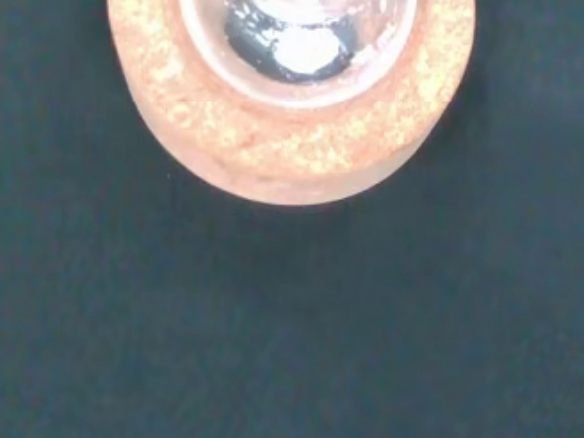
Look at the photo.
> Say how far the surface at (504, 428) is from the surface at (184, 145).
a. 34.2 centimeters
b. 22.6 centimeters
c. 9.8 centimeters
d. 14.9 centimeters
c. 9.8 centimeters
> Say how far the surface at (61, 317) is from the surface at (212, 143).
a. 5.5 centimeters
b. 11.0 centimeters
a. 5.5 centimeters
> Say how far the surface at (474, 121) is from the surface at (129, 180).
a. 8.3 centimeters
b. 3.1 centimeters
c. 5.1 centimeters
a. 8.3 centimeters
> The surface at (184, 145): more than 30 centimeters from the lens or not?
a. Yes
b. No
b. No
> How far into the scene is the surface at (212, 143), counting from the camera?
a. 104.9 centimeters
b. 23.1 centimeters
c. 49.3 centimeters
b. 23.1 centimeters
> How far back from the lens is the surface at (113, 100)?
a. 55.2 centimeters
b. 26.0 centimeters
b. 26.0 centimeters
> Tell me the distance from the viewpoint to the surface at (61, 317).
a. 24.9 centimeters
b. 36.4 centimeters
a. 24.9 centimeters
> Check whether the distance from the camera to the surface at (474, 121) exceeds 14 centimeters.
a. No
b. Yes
b. Yes
